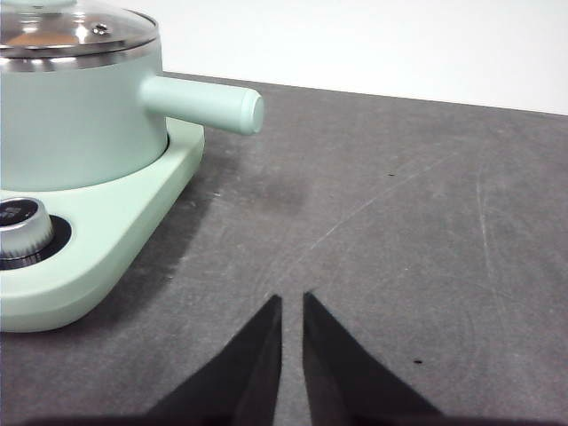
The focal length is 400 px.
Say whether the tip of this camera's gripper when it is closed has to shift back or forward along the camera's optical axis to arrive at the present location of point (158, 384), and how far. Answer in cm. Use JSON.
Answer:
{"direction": "forward", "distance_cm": 9.7}

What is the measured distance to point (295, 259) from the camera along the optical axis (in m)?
0.316

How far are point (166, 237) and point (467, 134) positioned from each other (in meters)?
0.444

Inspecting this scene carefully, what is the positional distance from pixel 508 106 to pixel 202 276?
613 mm

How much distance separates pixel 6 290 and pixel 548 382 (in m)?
0.304

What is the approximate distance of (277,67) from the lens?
0.691 meters

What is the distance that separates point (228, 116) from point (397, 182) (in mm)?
231

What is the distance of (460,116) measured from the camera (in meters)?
0.627

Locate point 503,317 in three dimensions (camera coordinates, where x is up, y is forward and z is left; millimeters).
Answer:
(-74, 282, -149)

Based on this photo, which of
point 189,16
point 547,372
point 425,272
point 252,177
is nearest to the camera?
point 547,372

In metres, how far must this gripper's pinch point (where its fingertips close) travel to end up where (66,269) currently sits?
0.150

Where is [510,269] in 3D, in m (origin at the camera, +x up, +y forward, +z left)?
(-0.047, 0.326, -0.178)

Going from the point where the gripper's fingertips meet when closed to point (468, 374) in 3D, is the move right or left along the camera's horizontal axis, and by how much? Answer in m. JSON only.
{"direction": "right", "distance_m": 0.105}

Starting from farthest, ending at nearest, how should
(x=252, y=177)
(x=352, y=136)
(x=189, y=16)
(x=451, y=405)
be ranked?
(x=189, y=16), (x=352, y=136), (x=252, y=177), (x=451, y=405)

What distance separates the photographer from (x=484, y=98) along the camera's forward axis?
2.194 feet

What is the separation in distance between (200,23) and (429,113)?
405 millimetres

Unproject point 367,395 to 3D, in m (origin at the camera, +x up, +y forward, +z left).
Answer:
(-0.032, 0.071, -0.014)

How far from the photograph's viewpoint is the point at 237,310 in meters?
0.268

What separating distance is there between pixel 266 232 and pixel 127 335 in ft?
0.450

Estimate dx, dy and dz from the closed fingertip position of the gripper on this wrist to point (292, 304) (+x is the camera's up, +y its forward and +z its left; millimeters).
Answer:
(-35, 153, 0)

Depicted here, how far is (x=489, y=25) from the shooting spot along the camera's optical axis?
2.010 feet

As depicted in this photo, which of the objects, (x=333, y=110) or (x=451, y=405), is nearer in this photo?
(x=451, y=405)

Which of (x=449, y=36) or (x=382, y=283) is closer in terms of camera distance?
(x=382, y=283)

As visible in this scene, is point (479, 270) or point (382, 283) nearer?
point (382, 283)

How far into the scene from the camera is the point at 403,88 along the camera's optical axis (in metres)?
0.678

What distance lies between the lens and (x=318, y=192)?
40.6 cm

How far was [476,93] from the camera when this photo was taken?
2.186ft
